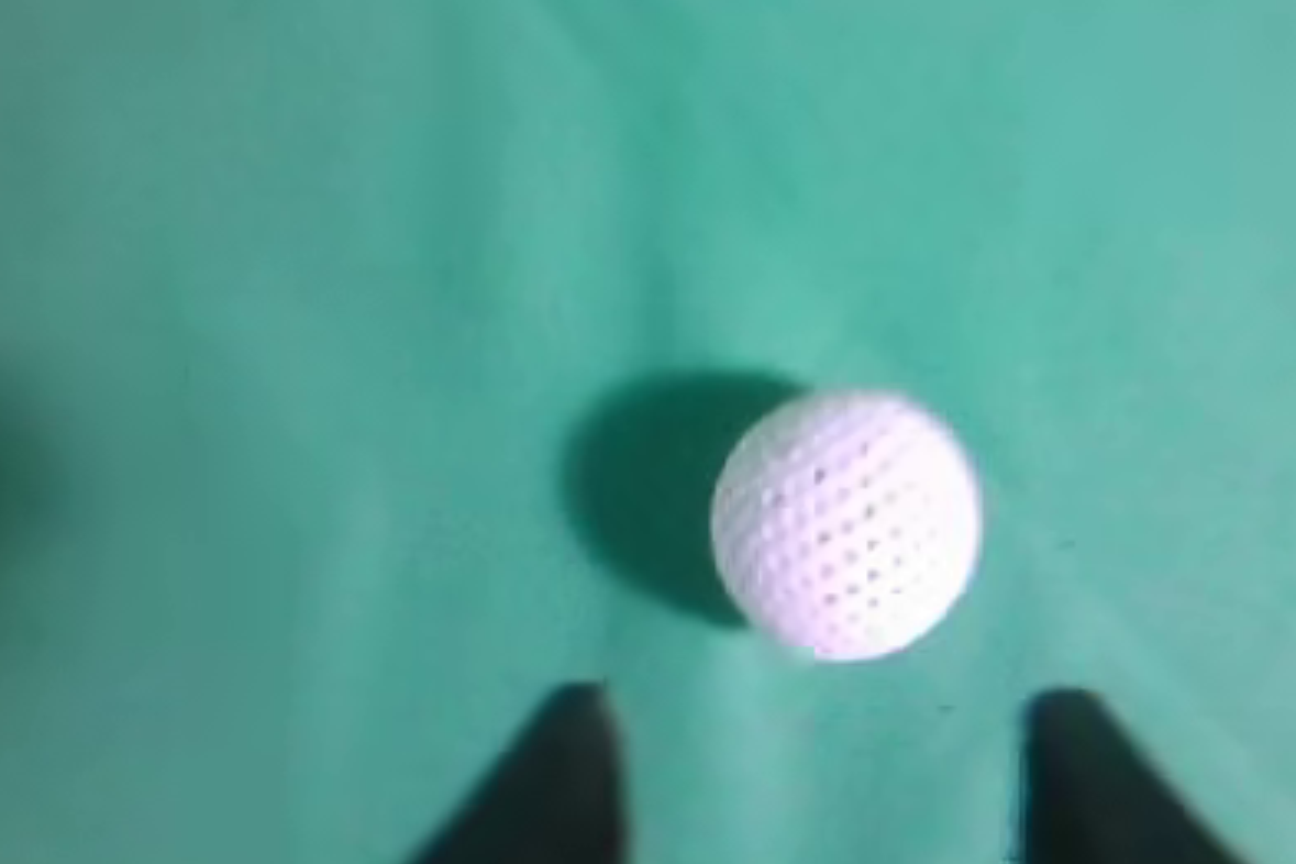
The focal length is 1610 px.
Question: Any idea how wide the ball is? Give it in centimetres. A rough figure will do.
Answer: 4

